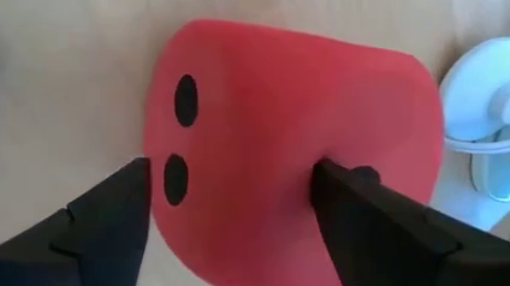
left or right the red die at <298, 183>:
Right
